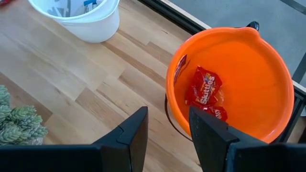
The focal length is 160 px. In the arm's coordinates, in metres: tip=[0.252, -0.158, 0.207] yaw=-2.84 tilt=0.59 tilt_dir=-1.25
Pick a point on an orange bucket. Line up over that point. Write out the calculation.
Orange bucket: pixel (268, 86)
Spot straight below the gripper: (162, 118)
Gap right in the image ~ 0.154 m
Gap up in the image ~ 0.045 m
Image right, in the arm's axes = (cos(yaw), sin(yaw)) = (cos(-2.84), sin(-2.84)) = (-0.955, -0.297)
Image up, in the arm's axes = (-sin(yaw), cos(yaw)) = (0.297, -0.955)
Move = gap right * image right + gap up * image up = 0.154 * (-0.955, -0.297) + 0.045 * (0.297, -0.955) = (-0.134, -0.089) m
New position = tip + move = (0.252, -0.158) + (-0.134, -0.089) = (0.118, -0.247) m
Length of the move = sqrt((-0.134)**2 + (-0.089)**2) = 0.161 m
Lined up to begin with (within 0.02 m)? 0.161 >= 0.02, so no
